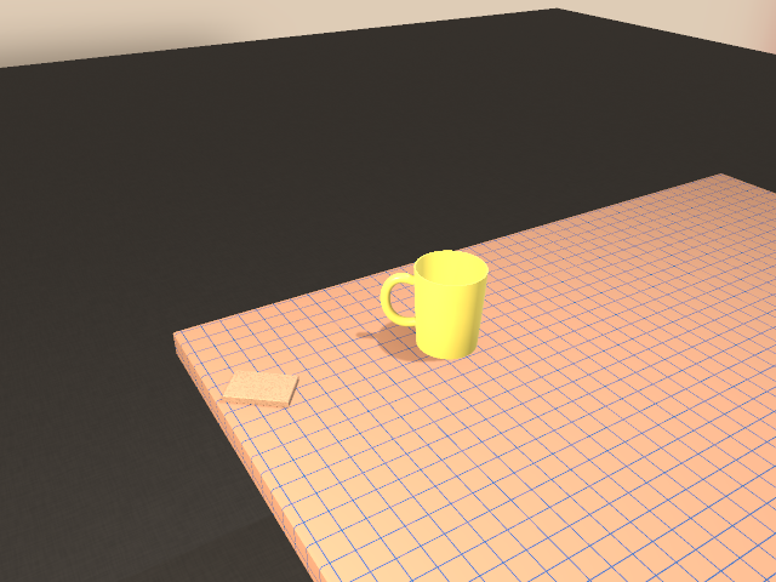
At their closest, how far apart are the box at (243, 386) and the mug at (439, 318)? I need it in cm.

11.1

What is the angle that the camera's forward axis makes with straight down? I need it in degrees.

59

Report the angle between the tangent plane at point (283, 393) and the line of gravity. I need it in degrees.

89

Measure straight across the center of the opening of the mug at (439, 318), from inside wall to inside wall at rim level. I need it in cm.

6.9

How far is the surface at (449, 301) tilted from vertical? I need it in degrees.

2

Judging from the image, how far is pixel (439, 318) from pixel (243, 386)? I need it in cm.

19.5

